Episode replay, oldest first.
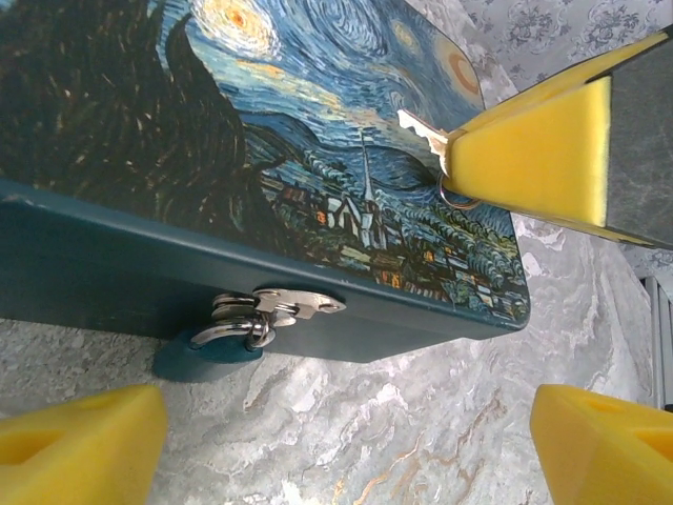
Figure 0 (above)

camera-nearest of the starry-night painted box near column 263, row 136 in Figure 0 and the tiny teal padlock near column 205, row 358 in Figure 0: the starry-night painted box
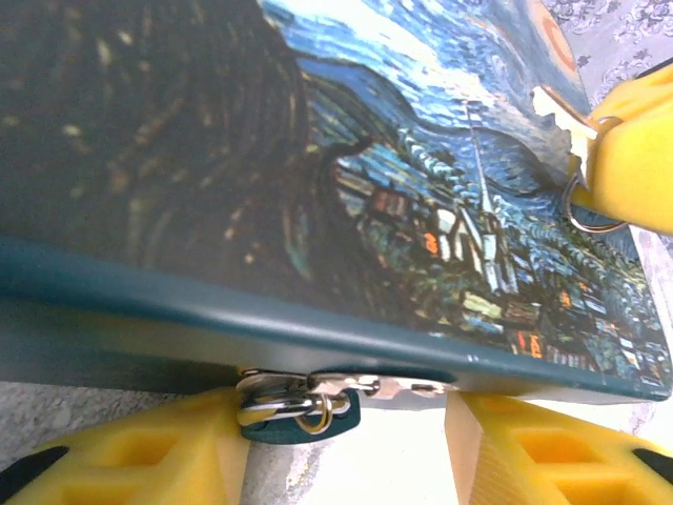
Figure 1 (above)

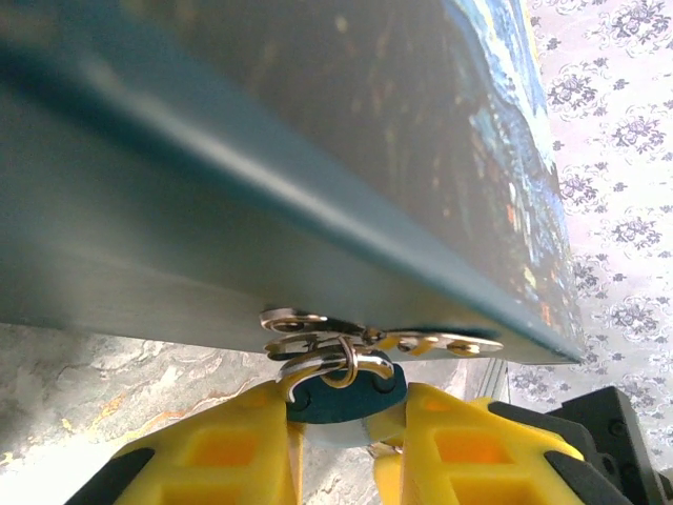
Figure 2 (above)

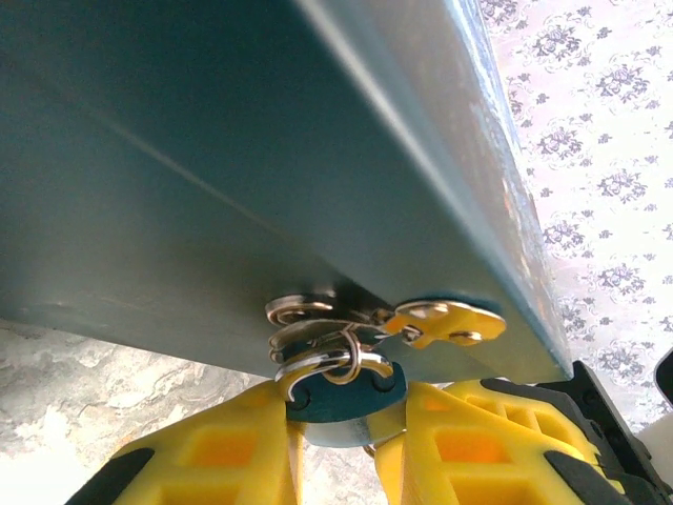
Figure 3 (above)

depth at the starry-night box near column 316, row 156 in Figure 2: 3.4 cm
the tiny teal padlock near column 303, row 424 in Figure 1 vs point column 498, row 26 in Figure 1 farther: point column 498, row 26 in Figure 1
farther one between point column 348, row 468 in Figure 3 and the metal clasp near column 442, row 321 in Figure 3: point column 348, row 468 in Figure 3
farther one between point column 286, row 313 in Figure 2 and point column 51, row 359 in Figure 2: point column 51, row 359 in Figure 2
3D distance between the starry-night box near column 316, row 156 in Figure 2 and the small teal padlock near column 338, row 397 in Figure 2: 5.8 cm
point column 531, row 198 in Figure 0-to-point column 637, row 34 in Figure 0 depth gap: 34.3 cm
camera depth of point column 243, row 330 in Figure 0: 10.5 cm
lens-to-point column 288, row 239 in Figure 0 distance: 8.2 cm
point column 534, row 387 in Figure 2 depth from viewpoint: 62.5 cm
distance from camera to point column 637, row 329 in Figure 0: 43.5 cm
